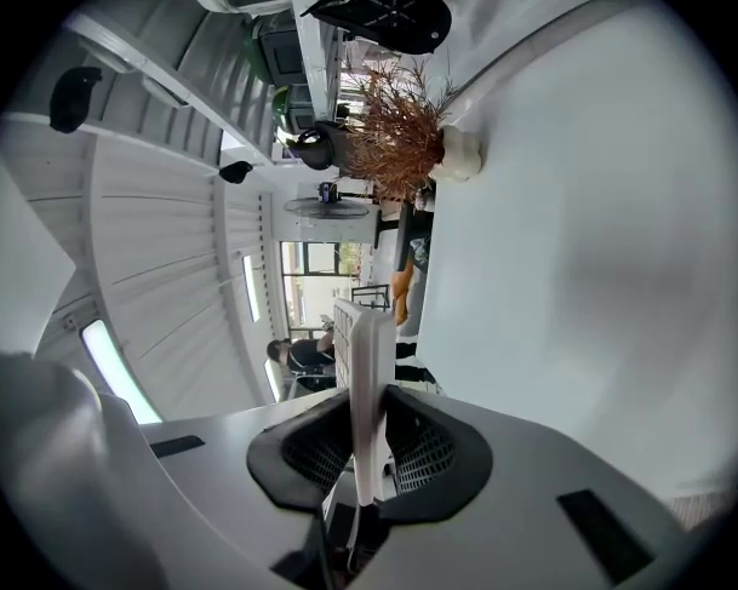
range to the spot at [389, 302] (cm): 341
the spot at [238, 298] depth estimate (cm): 273
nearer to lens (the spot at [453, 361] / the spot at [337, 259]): spot at [453, 361]
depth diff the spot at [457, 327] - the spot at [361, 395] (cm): 27
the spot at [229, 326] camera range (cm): 269
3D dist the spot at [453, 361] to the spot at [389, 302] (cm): 306
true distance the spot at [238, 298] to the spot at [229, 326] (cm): 51
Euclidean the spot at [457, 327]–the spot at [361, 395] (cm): 33
